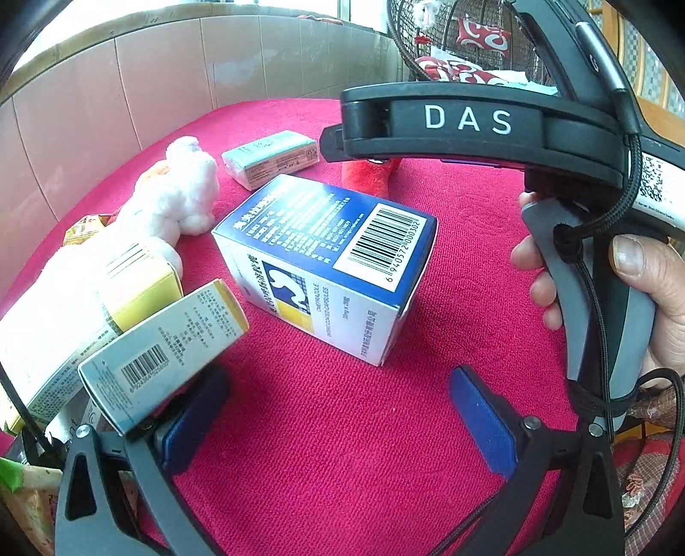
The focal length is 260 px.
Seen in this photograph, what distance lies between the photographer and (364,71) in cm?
120.8

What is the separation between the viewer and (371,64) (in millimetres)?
1246

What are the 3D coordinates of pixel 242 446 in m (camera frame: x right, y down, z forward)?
(-0.055, 0.089, 0.124)

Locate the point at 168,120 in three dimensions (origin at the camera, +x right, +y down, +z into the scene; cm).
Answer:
(-46.6, -46.4, 49.6)

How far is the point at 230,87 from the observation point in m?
0.609

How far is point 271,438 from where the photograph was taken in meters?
0.128

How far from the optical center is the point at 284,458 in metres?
0.121

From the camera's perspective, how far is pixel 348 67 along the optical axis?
107.5cm

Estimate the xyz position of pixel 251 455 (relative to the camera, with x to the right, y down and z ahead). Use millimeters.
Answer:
(-49, 93, 121)

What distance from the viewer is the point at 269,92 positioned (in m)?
0.775

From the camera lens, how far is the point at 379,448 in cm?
12.4

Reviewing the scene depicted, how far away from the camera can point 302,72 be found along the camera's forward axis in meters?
0.839
